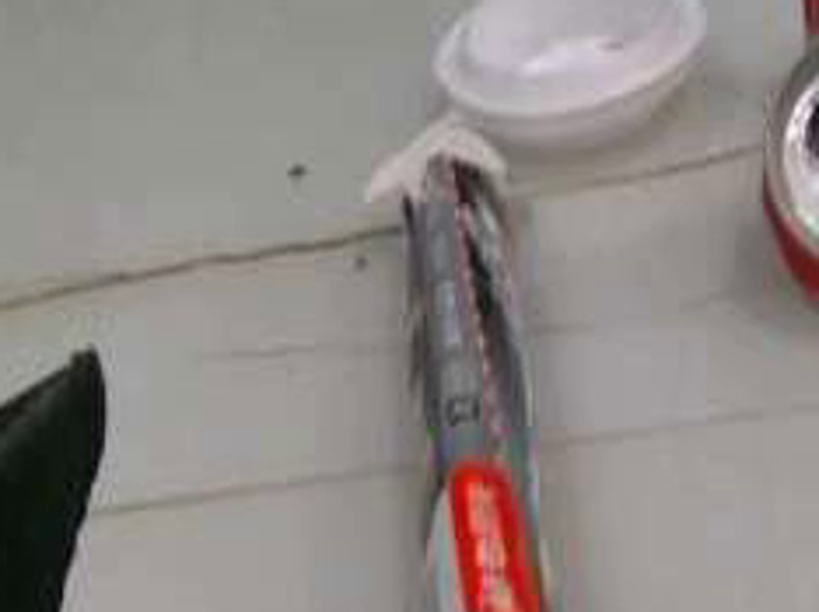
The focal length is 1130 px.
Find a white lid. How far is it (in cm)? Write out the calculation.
Location: (526, 71)
Edge pixels: (435, 65), (697, 43)
Size in the image = √((697 - 435)² + (65 - 43)²) = 263 px
Physical size ≈ 9.1 cm
Distance = focal length × physical size / size in the image = 1130 × 9.1 / 263 = 39.1 cm
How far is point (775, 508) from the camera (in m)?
0.257
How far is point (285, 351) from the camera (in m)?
0.331
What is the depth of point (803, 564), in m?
0.244
